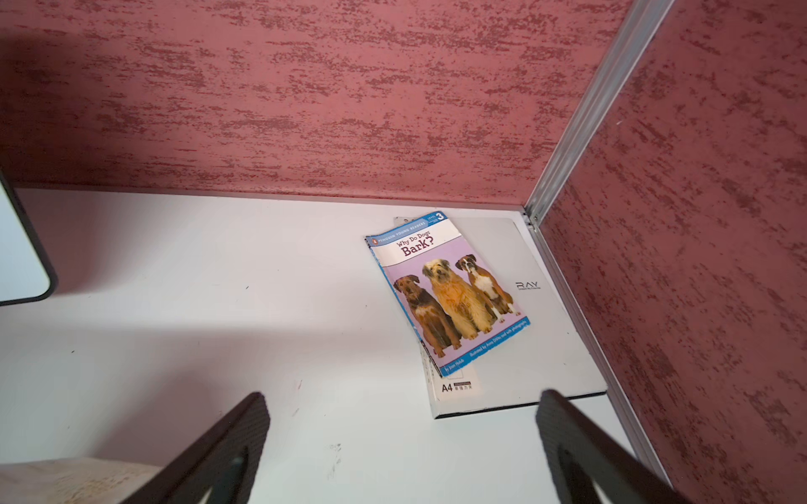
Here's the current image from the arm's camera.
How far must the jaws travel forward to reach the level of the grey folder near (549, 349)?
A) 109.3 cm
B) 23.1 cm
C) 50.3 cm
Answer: B
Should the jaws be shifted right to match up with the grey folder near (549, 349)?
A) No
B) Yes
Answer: B
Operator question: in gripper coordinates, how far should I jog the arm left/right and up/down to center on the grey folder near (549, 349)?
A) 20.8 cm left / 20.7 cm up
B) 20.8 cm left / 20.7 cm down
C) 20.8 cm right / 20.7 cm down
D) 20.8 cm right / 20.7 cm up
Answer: C
